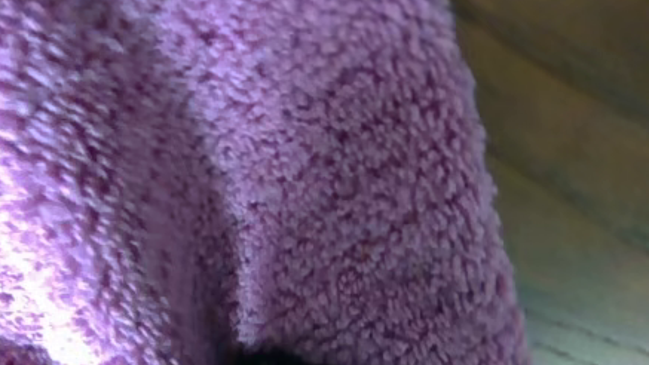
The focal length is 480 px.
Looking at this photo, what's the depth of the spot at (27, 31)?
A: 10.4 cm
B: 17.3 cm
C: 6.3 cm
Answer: C
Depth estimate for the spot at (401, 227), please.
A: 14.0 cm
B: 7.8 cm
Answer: B
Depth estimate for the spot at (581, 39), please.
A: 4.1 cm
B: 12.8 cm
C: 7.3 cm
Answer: C
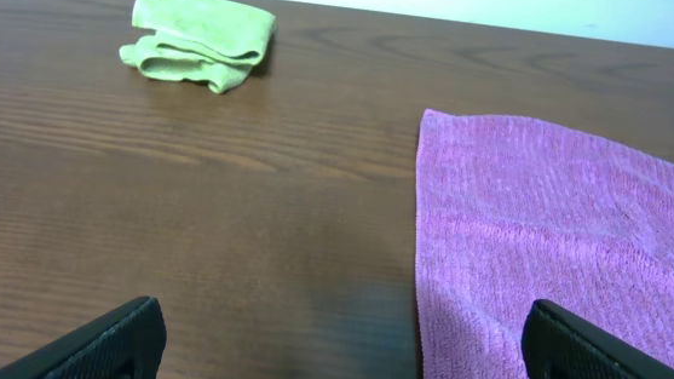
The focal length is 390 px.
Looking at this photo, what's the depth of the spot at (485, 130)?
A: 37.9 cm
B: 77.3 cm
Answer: A
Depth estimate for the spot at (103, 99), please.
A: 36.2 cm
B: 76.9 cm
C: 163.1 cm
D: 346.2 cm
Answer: A
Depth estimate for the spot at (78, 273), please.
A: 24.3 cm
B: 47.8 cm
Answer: A
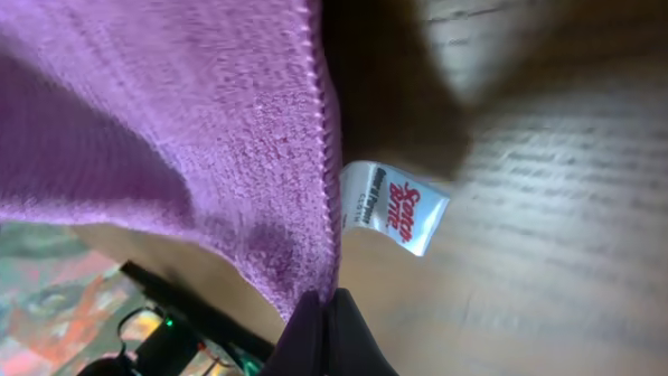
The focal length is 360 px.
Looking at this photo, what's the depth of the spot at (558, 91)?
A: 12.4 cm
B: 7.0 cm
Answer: B
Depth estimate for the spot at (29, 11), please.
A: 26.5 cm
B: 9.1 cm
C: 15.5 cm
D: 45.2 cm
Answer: C
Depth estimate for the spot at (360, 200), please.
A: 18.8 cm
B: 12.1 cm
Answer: B
